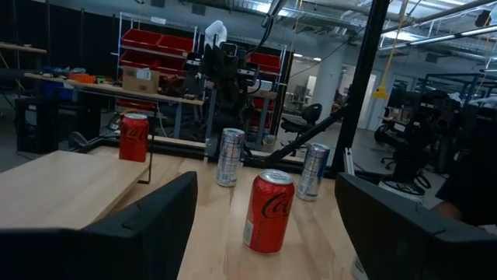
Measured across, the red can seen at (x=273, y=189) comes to 6.1 centimeters.
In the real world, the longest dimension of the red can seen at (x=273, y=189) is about 12.9 centimeters.
